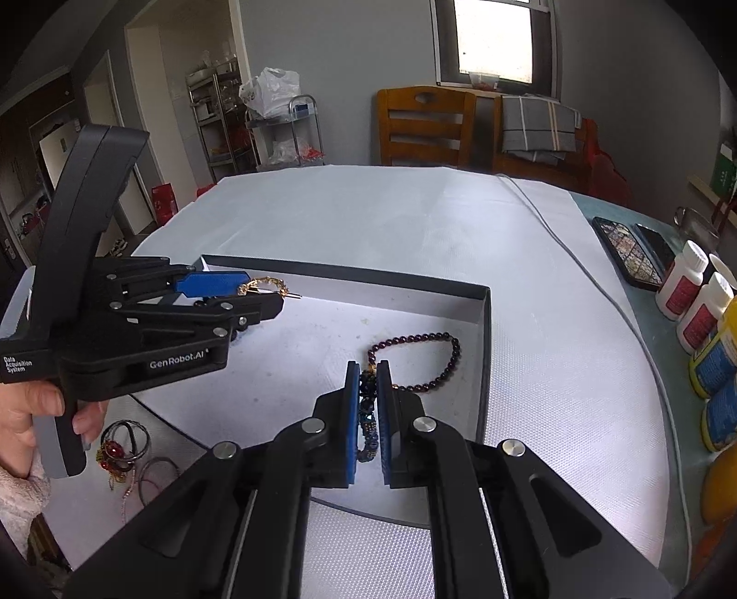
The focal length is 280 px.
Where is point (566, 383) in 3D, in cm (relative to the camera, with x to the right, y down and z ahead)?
(15.7, 6.3, 17.4)

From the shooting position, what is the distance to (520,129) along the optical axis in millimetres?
766

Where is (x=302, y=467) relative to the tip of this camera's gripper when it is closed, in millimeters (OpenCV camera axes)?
(-17, 6, -67)

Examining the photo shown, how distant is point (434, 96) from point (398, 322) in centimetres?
107.4

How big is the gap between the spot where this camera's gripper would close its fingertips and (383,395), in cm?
3.4

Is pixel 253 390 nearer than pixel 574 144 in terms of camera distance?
Yes

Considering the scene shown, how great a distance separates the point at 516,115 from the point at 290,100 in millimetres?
878

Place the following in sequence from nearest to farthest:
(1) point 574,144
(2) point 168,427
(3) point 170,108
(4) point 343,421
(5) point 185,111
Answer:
(4) point 343,421, (2) point 168,427, (1) point 574,144, (3) point 170,108, (5) point 185,111

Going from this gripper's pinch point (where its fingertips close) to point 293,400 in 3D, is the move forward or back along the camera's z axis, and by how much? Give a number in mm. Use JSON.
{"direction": "forward", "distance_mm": 62}

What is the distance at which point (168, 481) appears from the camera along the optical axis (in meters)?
0.143

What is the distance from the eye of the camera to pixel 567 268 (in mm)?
263

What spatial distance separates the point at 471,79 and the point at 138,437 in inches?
54.20

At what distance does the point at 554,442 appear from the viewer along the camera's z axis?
145 millimetres

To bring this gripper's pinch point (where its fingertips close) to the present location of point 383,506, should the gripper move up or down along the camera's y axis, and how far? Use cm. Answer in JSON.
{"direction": "down", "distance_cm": 8.3}

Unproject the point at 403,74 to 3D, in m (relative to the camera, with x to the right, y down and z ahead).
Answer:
(0.159, -0.953, 0.895)

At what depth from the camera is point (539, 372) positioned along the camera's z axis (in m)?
0.185

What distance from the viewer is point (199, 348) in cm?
10.1

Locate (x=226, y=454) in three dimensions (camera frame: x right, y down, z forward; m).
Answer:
(-0.038, 0.041, 0.062)

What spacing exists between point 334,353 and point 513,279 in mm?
190

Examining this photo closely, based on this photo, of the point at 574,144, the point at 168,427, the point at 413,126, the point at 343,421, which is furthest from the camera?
the point at 413,126

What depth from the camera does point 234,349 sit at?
0.228 meters

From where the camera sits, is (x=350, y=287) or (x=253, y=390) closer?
(x=253, y=390)

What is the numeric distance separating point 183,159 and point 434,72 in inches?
82.05

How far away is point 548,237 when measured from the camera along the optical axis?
0.306 meters

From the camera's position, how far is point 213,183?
7.265 ft

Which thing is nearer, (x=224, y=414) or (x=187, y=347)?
(x=187, y=347)

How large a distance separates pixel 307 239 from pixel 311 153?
0.991 m
